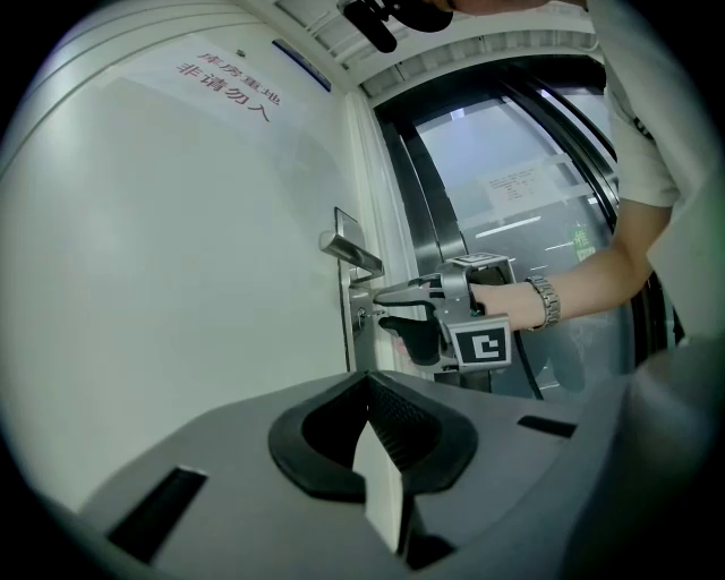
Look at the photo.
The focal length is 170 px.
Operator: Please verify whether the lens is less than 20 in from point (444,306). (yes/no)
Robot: yes
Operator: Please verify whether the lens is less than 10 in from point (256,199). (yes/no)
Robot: yes
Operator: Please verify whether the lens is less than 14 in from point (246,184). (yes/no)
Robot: yes
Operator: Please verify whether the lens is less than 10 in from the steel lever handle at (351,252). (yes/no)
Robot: yes
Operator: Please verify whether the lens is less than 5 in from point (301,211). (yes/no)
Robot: no
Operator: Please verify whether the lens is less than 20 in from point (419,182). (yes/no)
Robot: no
